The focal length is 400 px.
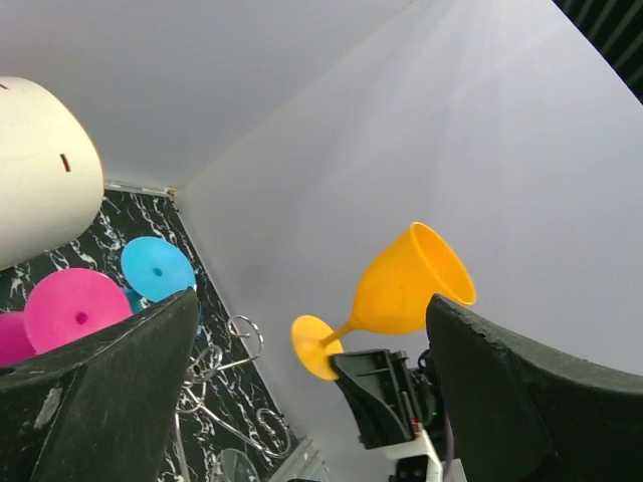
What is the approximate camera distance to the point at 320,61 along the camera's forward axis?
0.922 meters

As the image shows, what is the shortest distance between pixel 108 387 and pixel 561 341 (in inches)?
33.28

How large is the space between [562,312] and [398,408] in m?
0.491

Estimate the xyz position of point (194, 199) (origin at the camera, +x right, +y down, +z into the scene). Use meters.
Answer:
(-0.335, -0.124, 1.101)

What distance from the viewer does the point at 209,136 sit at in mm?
971

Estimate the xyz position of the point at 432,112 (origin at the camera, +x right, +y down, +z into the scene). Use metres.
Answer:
(0.253, -0.280, 0.838)

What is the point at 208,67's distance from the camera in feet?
2.523

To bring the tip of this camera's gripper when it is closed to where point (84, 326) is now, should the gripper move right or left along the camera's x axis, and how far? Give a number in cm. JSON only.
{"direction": "left", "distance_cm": 16.5}

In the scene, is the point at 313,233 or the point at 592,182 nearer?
the point at 592,182

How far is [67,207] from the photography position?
0.492 m

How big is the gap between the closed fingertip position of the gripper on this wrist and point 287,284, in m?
0.841

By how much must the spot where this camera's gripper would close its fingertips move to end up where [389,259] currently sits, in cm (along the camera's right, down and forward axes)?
(6.7, -0.5, 19.5)

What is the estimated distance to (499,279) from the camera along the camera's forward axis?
77.8 centimetres

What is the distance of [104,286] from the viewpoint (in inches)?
11.97

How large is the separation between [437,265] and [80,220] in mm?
469

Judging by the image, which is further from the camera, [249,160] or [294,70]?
[249,160]

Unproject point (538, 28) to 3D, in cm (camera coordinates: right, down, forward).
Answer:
(43.5, -41.8, 75.5)

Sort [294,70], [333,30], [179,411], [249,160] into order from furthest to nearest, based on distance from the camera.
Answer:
[249,160] > [294,70] > [333,30] > [179,411]

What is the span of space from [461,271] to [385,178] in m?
0.547

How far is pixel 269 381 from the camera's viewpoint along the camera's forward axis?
98.0 cm

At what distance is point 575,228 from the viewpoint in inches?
28.57

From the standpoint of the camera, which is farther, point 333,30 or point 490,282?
point 333,30

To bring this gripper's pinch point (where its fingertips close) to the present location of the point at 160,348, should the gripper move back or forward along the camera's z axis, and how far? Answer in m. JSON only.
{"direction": "back", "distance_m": 0.039}

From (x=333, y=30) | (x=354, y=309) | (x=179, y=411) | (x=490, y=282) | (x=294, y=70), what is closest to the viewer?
(x=354, y=309)

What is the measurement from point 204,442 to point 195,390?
0.323 ft

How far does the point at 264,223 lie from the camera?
3.318 ft

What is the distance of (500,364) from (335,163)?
87.8 cm
